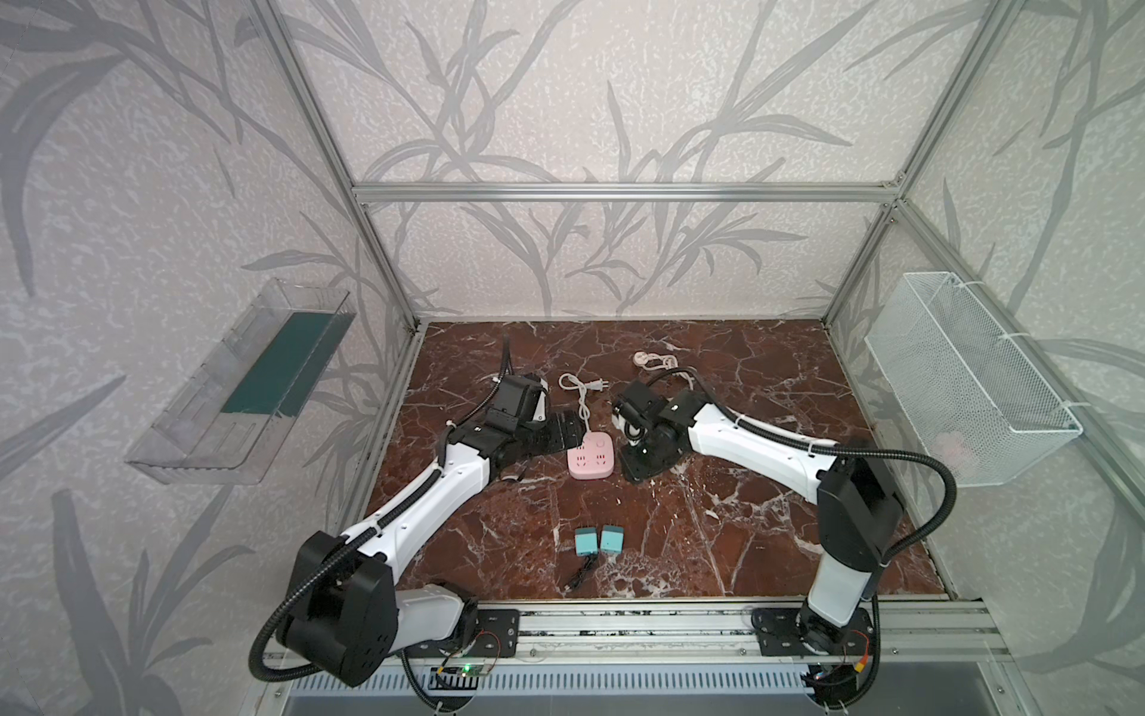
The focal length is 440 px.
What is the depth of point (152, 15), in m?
0.561
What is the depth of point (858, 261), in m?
1.111
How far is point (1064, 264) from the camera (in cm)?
65.2
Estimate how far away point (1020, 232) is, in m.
0.720
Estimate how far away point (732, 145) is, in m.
0.915
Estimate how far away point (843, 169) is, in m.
0.954
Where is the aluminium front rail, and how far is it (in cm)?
(918, 632), 76.9 cm
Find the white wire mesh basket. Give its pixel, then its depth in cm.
(991, 429), 62.5 cm
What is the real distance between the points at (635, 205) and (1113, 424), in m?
0.867
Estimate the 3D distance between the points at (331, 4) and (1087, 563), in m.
1.434
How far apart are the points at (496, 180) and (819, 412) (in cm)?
92.0
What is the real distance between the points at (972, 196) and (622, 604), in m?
0.987
